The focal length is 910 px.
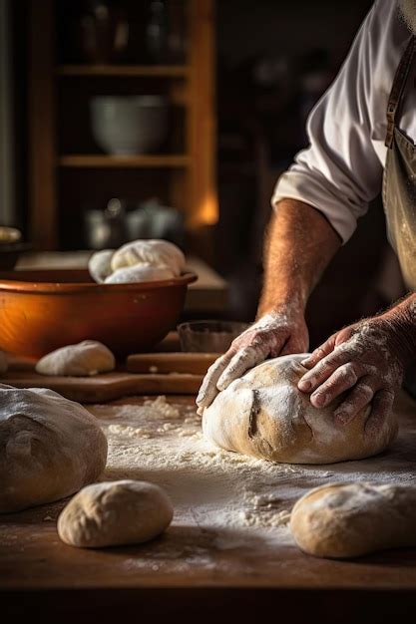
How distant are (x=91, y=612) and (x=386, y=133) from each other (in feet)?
4.78

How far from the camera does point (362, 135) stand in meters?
2.22

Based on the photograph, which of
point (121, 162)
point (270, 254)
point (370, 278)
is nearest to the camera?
point (270, 254)

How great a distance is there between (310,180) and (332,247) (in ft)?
0.59

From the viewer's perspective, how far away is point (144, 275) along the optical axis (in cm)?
208

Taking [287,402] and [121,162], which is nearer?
[287,402]

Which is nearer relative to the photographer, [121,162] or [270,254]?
[270,254]

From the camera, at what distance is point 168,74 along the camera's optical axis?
4758mm

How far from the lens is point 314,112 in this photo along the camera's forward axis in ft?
7.66

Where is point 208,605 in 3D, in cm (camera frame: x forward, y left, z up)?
(96, 0, -31)

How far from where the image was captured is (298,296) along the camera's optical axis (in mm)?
1977

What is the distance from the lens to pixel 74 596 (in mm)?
954

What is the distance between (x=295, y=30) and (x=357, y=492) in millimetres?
4907

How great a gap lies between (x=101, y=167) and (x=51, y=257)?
100cm

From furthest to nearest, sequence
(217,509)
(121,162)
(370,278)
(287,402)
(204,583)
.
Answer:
1. (370,278)
2. (121,162)
3. (287,402)
4. (217,509)
5. (204,583)

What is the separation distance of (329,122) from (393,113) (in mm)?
260

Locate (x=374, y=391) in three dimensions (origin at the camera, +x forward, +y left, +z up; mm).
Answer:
(1505, -275, -131)

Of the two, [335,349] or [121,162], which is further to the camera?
[121,162]

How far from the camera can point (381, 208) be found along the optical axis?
573cm

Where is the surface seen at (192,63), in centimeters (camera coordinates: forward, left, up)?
(475, 8, 130)

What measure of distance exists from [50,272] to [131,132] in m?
2.52

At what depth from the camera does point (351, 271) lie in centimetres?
571

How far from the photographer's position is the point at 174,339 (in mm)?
2287
